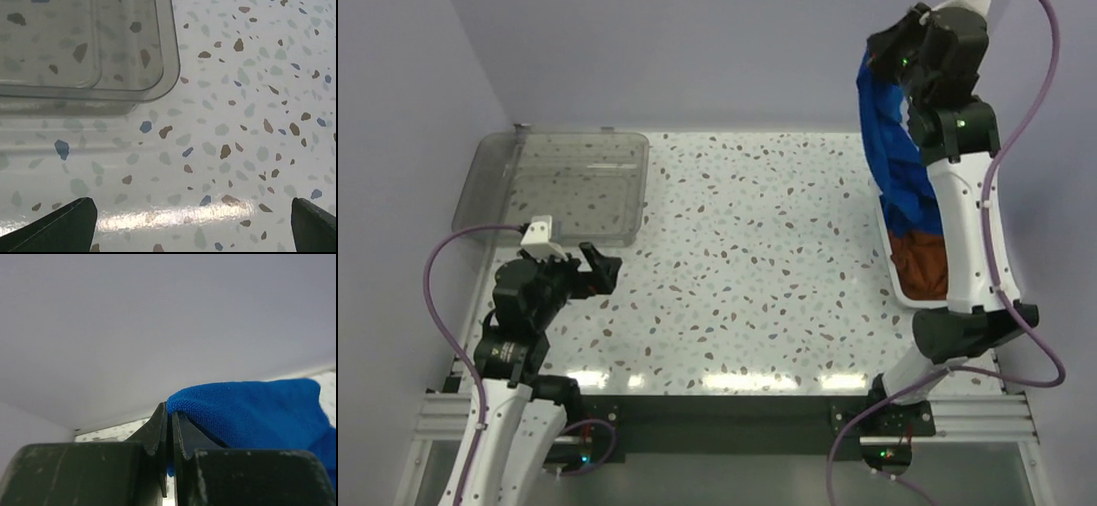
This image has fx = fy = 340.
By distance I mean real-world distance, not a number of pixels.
Operator: need distance the spot at pixel column 47, row 161 to the spot at pixel column 178, row 73
Tell me briefly.
Robot: approx 15.1 centimetres
Operator: how far away is the spot at pixel column 22, row 0 from the spot at pixel column 143, row 54
Tell me briefly.
Robot: Approximately 14.4 centimetres.
Operator: How far does the camera sit from the spot at pixel column 125, row 6? Tell me briefly.
Robot: Somewhere near 44.3 centimetres.
Operator: Depth of the spot at pixel column 327, row 164 from the viewer? Tell me briefly.
Robot: Maybe 42.2 centimetres.
